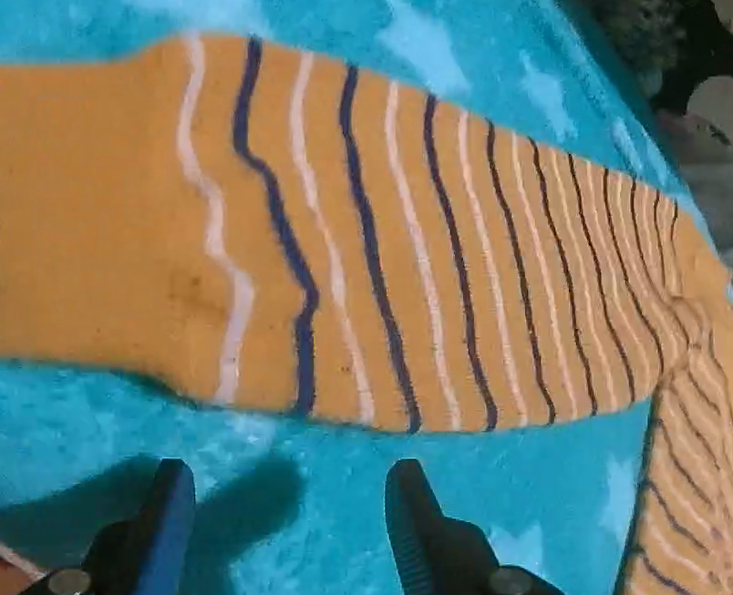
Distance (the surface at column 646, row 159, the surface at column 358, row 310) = 368 millimetres
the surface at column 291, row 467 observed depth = 141 millimetres
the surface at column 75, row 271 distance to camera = 110 millimetres
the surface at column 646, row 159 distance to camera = 417 millimetres
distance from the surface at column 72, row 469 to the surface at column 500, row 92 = 252 millimetres
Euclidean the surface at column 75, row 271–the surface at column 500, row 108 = 218 millimetres
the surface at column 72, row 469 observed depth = 107 millimetres
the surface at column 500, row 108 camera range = 262 millimetres
